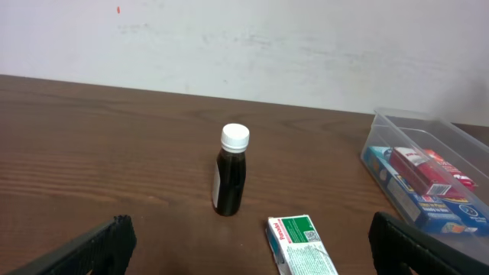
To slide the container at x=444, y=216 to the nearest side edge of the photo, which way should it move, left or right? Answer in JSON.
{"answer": "right"}

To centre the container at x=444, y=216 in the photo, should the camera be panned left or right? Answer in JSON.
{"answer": "right"}

